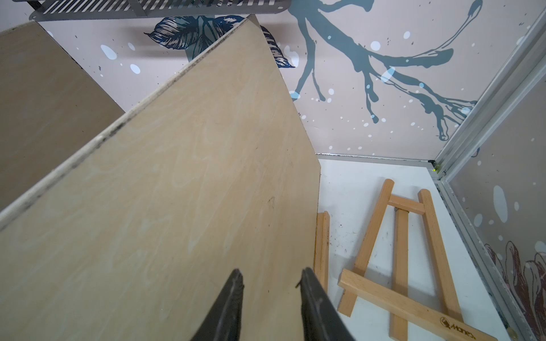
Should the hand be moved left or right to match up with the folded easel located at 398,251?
right
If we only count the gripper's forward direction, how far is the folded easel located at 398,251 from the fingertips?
188 mm
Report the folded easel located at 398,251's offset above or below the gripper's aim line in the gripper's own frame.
down by 194 mm
